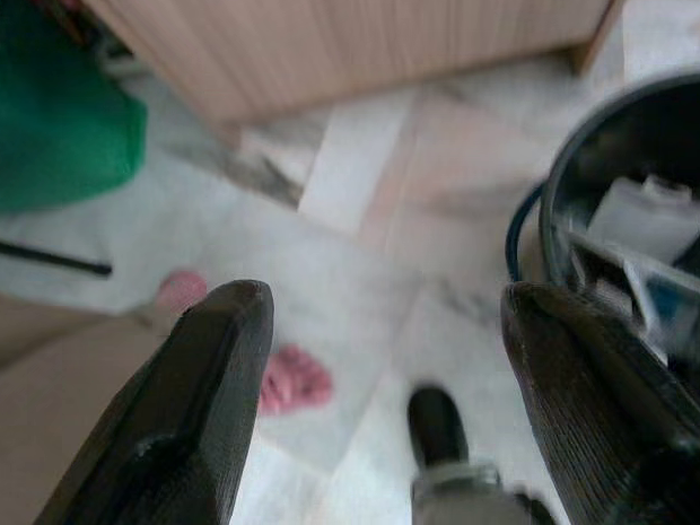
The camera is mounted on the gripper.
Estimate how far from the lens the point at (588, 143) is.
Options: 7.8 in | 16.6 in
16.6 in
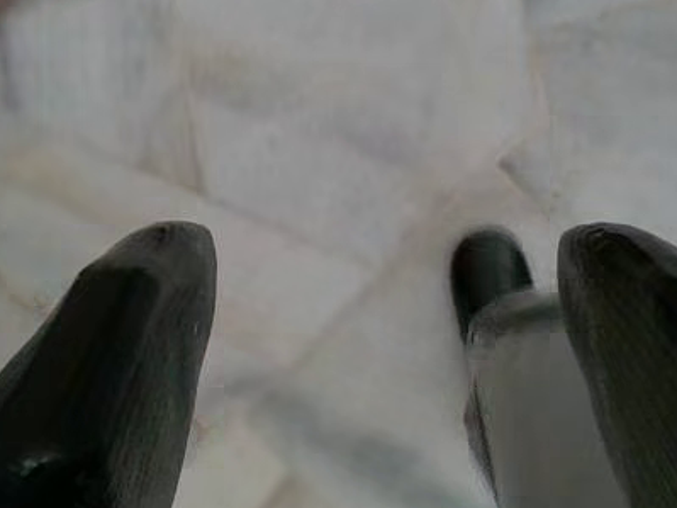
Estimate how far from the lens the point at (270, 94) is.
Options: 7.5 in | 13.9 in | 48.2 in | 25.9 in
25.9 in
